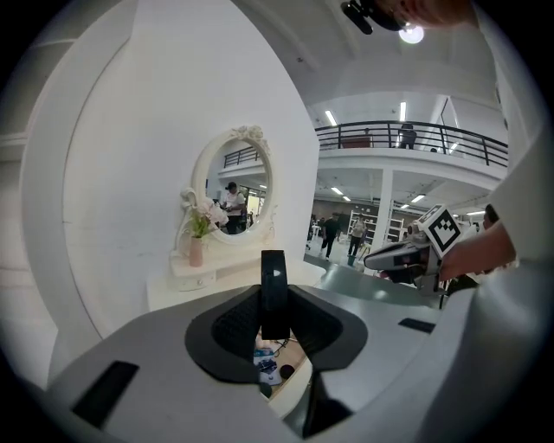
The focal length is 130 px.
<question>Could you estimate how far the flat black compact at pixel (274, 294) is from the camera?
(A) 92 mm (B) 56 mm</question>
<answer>(A)</answer>
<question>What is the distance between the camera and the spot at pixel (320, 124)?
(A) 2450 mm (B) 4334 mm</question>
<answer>(B)</answer>
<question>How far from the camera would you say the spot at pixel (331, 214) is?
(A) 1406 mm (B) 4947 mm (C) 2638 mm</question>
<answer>(B)</answer>
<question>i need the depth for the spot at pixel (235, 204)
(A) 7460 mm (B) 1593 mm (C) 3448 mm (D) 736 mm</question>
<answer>(D)</answer>
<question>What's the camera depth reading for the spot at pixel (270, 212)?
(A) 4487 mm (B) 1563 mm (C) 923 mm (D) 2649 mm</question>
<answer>(C)</answer>
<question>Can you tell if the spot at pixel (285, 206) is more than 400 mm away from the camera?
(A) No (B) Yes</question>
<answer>(B)</answer>
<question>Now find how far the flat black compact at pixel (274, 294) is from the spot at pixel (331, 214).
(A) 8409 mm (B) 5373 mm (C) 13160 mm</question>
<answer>(B)</answer>
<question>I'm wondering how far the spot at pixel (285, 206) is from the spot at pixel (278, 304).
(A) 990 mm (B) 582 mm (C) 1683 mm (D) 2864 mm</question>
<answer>(A)</answer>
